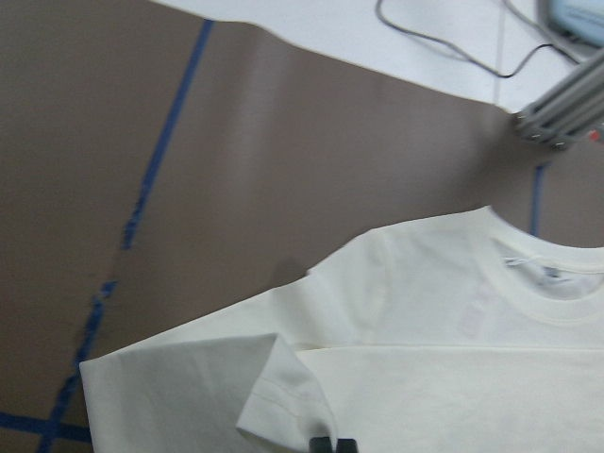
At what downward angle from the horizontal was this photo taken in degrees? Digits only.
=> 68
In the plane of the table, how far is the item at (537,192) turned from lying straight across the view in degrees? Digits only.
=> 72
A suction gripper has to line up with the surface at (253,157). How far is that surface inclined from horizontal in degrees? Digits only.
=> 0
